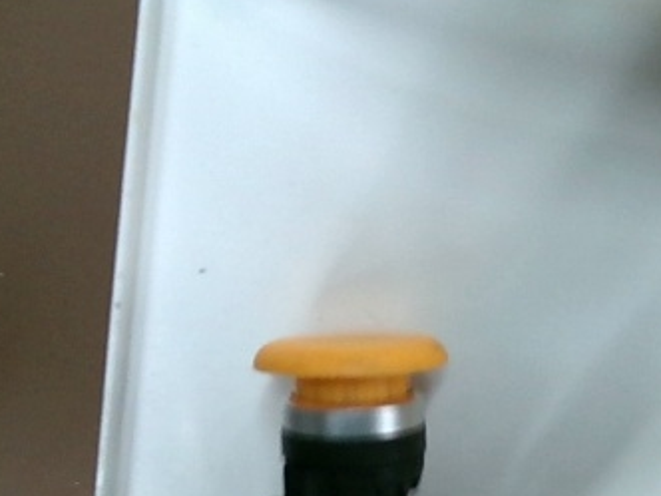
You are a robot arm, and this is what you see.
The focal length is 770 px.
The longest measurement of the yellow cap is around 3 centimeters.
